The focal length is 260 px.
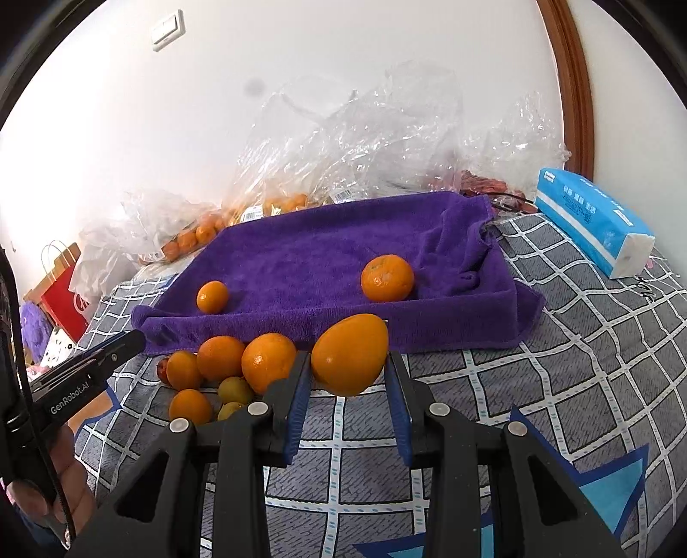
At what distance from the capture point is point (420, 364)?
0.164 m

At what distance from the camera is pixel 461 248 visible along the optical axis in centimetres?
23.5

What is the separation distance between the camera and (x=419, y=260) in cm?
24.5

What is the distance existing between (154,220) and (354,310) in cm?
38.5

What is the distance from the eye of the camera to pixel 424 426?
71 mm

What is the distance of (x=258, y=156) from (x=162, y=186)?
29.7 cm

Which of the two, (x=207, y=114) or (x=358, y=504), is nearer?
(x=358, y=504)

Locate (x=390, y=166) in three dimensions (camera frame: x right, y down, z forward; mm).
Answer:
(55, -165, 317)

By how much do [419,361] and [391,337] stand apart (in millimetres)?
24

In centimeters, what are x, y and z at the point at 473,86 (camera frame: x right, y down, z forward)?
(22.6, -37.2, 33.0)

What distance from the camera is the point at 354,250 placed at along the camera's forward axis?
28.5 cm

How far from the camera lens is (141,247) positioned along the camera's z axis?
0.337 meters

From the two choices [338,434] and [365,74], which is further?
[365,74]

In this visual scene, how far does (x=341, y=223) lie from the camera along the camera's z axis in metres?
0.336

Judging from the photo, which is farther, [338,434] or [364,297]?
[364,297]

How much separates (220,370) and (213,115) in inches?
19.26

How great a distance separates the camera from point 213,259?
31.4cm

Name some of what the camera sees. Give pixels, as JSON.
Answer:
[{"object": "grey checked cloth", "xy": [580, 356]}]
